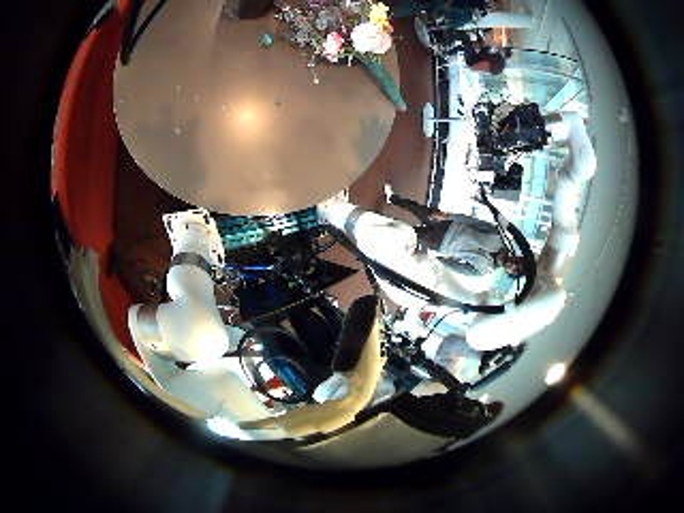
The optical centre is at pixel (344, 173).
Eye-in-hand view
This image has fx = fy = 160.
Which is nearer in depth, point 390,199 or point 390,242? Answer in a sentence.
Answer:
Of point 390,199 and point 390,242, the shallower in depth is point 390,242.
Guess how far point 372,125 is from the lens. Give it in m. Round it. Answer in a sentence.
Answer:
The photo places point 372,125 at a depth of 0.55 metres.
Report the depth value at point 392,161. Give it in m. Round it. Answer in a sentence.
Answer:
Along the camera's viewing axis, point 392,161 is 2.03 metres out.
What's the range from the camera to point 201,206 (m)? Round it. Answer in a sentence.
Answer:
Point 201,206 has a depth from the camera of 0.26 metres.
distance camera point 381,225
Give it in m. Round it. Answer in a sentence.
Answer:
The distance between the camera and point 381,225 comes out to 0.40 metres.
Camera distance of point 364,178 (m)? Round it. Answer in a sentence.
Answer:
Point 364,178 sits 1.73 metres from the camera.
